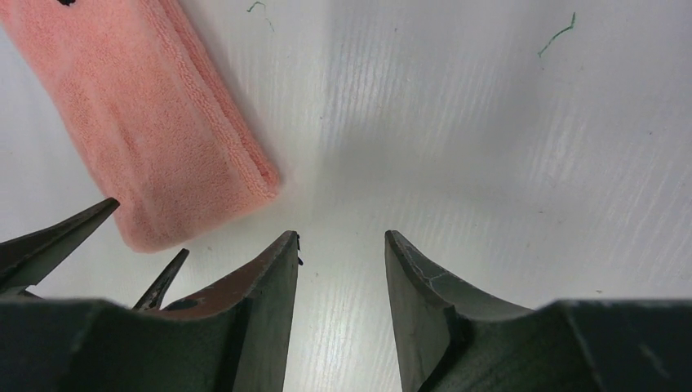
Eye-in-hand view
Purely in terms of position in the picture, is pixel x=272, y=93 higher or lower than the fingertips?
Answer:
higher
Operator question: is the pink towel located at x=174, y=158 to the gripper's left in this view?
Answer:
yes
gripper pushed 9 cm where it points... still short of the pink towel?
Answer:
no
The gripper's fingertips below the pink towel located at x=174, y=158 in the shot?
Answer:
yes
